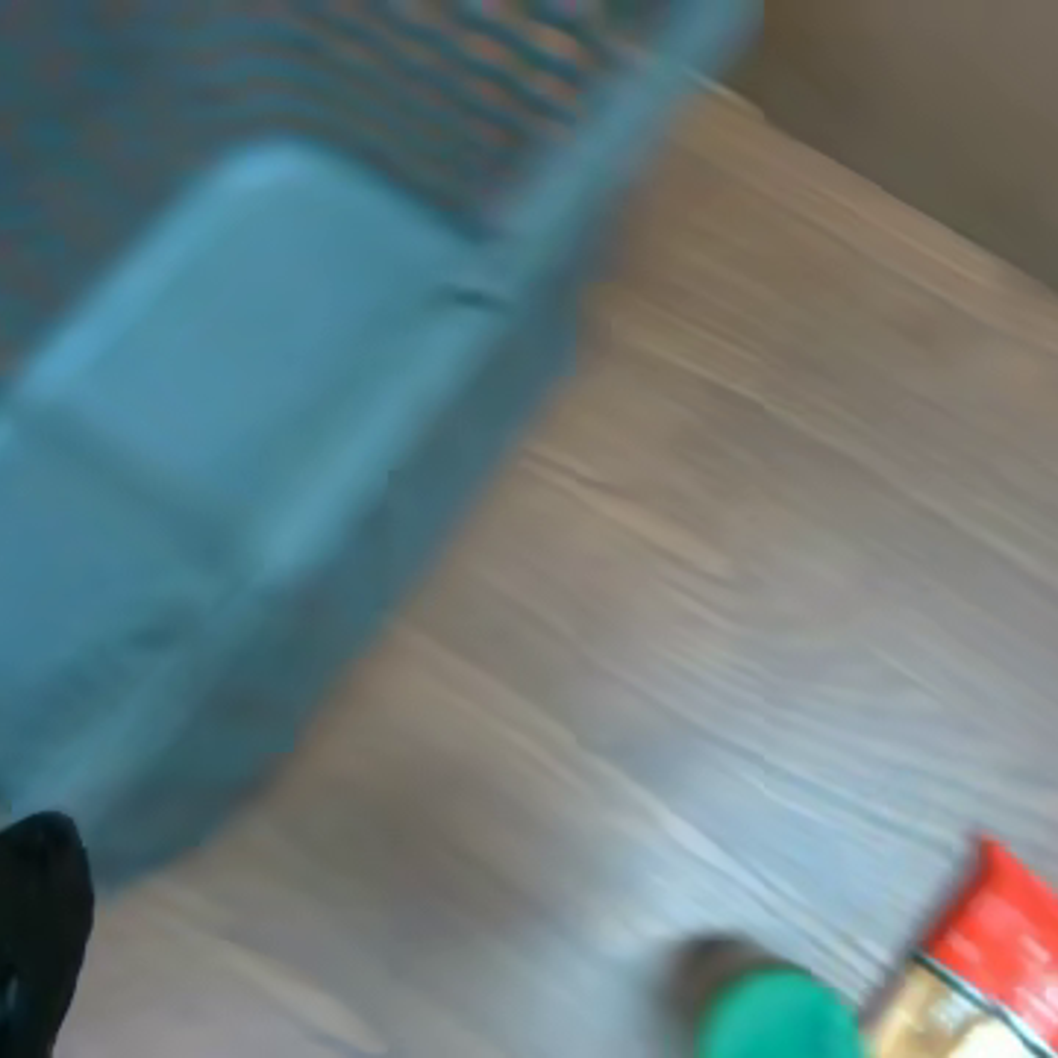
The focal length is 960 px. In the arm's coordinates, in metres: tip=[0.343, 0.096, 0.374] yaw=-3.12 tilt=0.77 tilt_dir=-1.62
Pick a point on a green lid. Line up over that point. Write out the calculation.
Green lid: at (783, 1015)
Spot straight below the gripper: (522, 846)
Error right in the image: about 0.102 m
Error up in the image: about -0.061 m
Image right, in the arm's axes = (cos(yaw), sin(yaw)) = (cos(-3.12), sin(-3.12)) = (-1.000, -0.022)
Image up, in the arm's axes = (-sin(yaw), cos(yaw)) = (0.022, -1.000)
Move = error right * image right + error up * image up = 0.102 * (-1.000, -0.022) + (-0.061) * (0.022, -1.000) = (-0.103, 0.059) m
Target = tip + move = (0.343, 0.096) + (-0.103, 0.059) = (0.240, 0.155) m
Distance to move = sqrt((-0.103)^2 + 0.059^2) = 0.119 m
Lined up before the move (within 0.02 m)? 0.119 >= 0.02, so no
